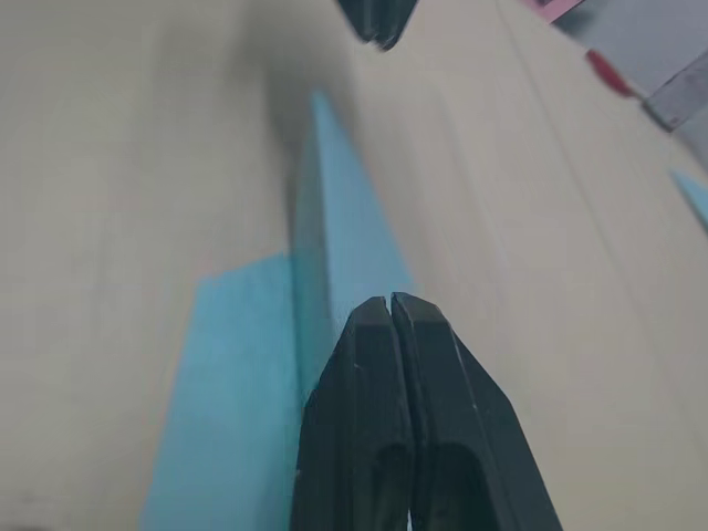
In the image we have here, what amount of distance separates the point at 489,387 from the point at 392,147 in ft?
0.56

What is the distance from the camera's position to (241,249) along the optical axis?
0.14 metres

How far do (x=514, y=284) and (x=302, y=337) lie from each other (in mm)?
125

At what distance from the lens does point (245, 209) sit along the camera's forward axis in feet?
0.50

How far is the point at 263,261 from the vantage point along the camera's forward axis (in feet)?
0.47

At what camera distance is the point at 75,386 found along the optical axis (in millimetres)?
101

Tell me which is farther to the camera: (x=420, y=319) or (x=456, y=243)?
(x=456, y=243)

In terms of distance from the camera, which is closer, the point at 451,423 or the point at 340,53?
the point at 451,423

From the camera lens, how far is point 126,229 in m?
0.13

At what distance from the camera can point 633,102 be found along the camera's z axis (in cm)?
57.7

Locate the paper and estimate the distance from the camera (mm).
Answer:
(243,364), 121 mm

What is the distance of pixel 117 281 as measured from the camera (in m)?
0.12

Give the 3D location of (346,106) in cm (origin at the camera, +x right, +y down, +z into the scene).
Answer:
(-0.4, -7.7, 21.5)

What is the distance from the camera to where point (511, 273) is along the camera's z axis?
215 mm

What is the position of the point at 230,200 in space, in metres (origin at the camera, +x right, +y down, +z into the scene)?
(-0.043, -0.021, 0.151)

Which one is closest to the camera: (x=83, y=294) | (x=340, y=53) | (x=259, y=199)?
(x=83, y=294)

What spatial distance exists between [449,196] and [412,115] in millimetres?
56

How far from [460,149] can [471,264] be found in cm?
8.5
